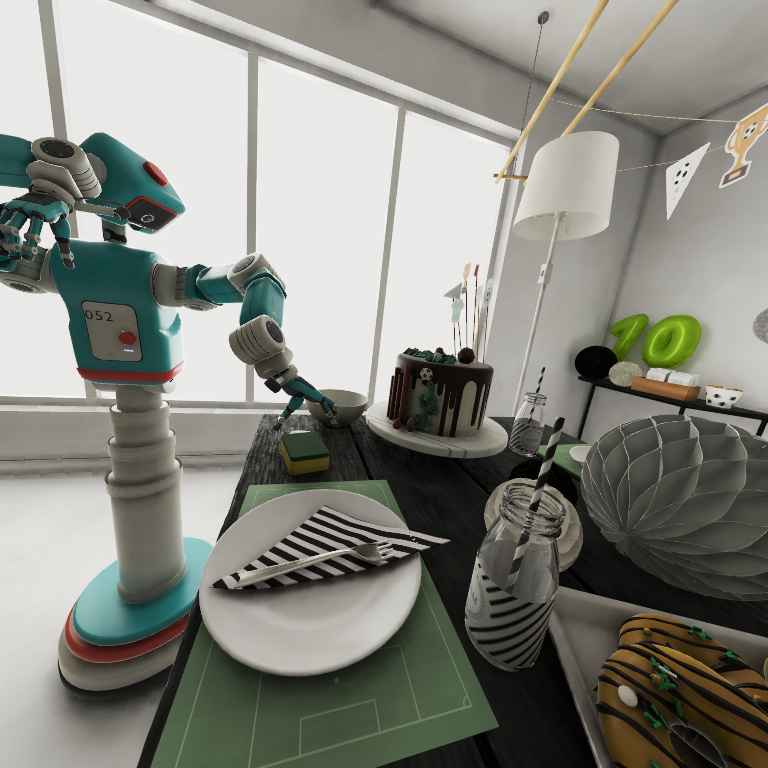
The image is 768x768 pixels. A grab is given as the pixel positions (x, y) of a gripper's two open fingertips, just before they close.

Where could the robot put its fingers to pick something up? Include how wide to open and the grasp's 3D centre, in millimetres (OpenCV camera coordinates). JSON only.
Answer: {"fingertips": [[281, 473], [335, 464]], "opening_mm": 89, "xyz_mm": [-121, 139, 457]}

